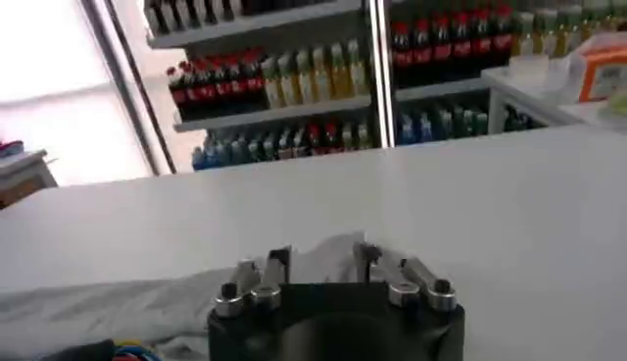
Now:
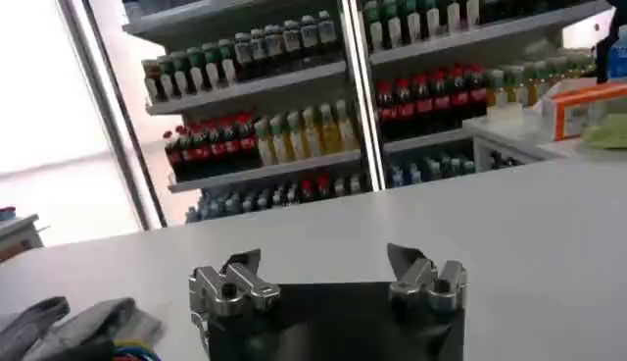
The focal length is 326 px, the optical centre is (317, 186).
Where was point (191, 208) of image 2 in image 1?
[197, 148]
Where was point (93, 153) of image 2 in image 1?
[94, 85]
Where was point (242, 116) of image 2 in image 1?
[248, 53]
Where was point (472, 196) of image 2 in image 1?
[484, 161]
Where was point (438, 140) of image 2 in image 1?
[453, 89]
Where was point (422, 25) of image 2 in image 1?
out of view
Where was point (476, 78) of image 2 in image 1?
[502, 23]
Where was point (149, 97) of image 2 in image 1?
[149, 28]
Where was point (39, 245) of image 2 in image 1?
[50, 181]
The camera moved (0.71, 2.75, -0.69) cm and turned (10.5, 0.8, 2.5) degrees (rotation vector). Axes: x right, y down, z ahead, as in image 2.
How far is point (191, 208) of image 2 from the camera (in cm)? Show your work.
Same point in image 1: (197, 148)
Lens distortion: small
With the camera's turn undone = (197, 148) rotated by (-10.5, -0.8, -2.5) degrees = (192, 213)
Parallax in y = 213 - 208 = 5 px, too small to triangulate
Estimated depth ≈ 157.2 cm
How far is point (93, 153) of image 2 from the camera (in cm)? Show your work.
Same point in image 1: (94, 85)
Lens distortion: small
With the camera's turn undone = (94, 85) rotated by (-10.5, -0.8, -2.5) degrees = (93, 156)
Parallax in y = 156 - 153 = 3 px, too small to triangulate
Estimated depth ≈ 217.6 cm
